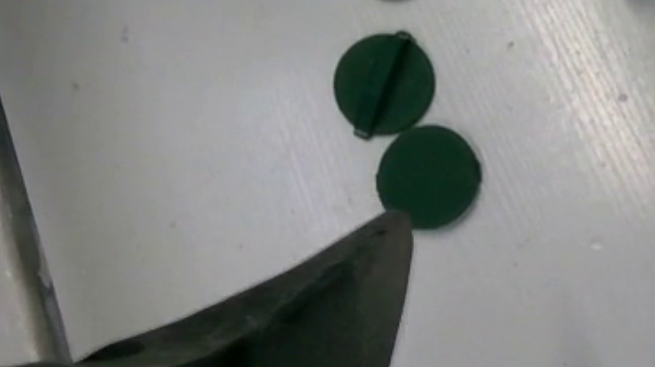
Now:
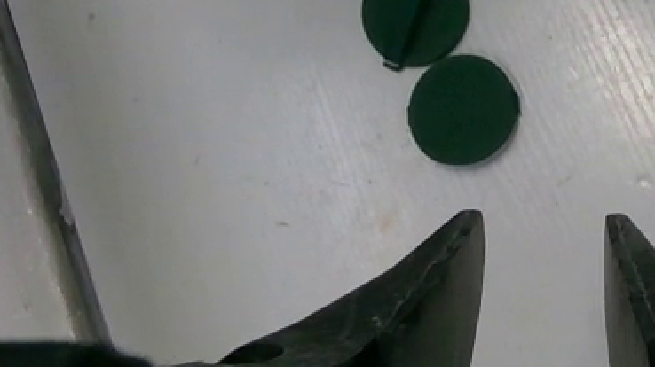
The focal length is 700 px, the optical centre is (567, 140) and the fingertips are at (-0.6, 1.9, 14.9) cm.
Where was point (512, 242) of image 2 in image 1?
[473, 300]
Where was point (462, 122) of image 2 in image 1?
[427, 189]
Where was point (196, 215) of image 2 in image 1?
[172, 276]
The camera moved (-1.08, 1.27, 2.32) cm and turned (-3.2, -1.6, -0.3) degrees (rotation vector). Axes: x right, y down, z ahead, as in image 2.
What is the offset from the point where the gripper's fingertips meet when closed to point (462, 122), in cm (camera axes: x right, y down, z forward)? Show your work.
Same point in image 1: (427, 189)
Lens distortion: small
Without the rotation = (427, 189) rotated by (3.2, 1.6, 0.3) degrees = (447, 149)
Parallax in y = 149 - 122 = 27 px
Pixels from centre = 149 - 140 = 9 px
Depth = (focal length · move down - pixels from centre · move ahead) / parallax = (700 · 1.27 - 9 · 2.32) / 27 = (889 - 20.88) / 27 = 868.12 / 27 = 32.2 cm
Right of the camera = (x - centre x) · depth / focal length = (462 - 567) · 32.2 / 700 = -4.8 cm
Down from the camera = (y - centre y) · depth / focal length = (122 - 140) · 32.2 / 700 = -0.8 cm
From the fingertips = (right, down, depth) - fingertips = (-4.8, -0.8, 32.2) - (-0.6, 1.9, 14.9) = (-4.2, -2.7, 17.3) cm
Would the fingertips close on that exact spot? no
